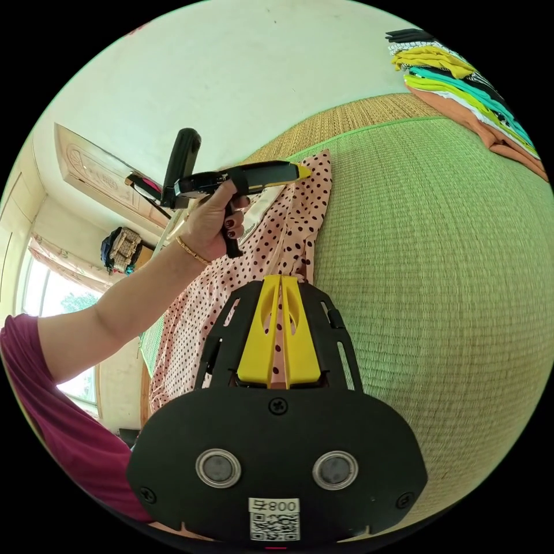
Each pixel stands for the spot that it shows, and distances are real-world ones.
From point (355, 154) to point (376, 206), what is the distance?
15.2 centimetres

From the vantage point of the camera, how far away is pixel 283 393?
4.8cm

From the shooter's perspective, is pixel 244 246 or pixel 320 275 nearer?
pixel 320 275

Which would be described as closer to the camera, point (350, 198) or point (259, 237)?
point (350, 198)

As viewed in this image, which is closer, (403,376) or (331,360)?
(331,360)

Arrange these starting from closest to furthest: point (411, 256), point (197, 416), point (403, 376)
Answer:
point (197, 416) < point (403, 376) < point (411, 256)

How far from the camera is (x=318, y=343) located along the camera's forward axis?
0.072m

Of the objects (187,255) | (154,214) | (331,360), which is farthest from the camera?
(154,214)

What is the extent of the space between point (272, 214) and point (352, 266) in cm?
19.4

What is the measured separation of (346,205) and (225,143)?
76.0cm

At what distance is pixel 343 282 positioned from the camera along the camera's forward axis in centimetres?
17.3

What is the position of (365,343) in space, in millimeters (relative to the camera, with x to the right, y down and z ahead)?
(85, 59, 134)

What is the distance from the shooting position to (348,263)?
6.96 inches

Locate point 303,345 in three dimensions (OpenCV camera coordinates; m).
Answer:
(0.013, 0.030, 0.071)

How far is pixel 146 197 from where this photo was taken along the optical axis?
928 mm

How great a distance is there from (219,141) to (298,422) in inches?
37.19

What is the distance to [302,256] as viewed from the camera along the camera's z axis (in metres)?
0.204

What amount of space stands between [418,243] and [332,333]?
0.489 ft

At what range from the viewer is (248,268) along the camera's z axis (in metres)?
0.289

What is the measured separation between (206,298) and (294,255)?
24.9 cm

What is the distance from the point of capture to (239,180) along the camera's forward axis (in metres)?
0.160

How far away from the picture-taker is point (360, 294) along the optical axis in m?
0.156

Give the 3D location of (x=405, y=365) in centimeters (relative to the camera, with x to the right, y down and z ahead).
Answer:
(11.3, 7.3, 10.2)
